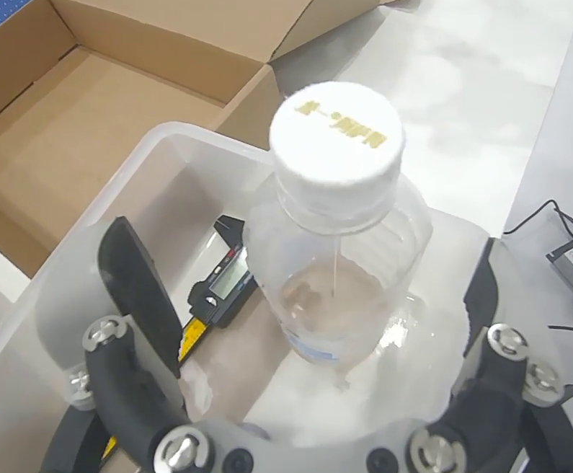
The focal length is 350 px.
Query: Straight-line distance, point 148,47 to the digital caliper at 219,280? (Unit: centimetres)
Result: 25.5
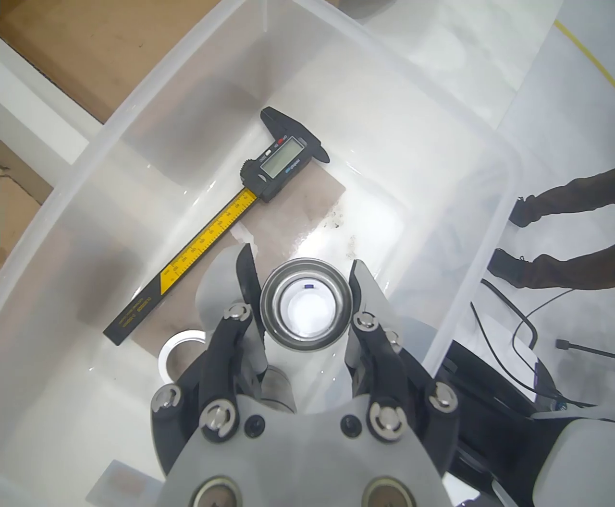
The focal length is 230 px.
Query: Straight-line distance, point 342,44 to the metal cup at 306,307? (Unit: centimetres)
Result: 15.0
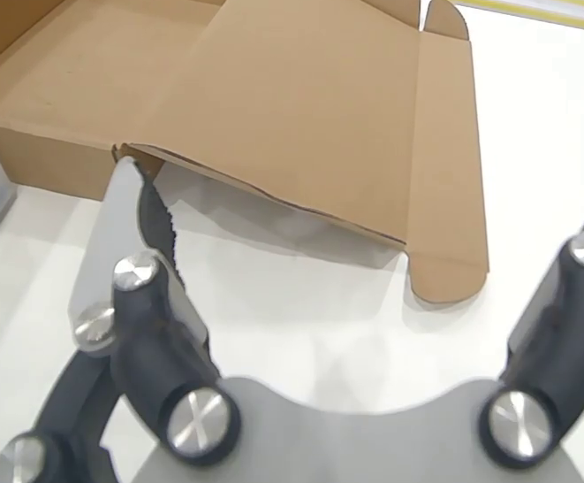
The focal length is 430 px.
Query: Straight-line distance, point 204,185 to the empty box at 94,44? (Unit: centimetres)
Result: 21.6
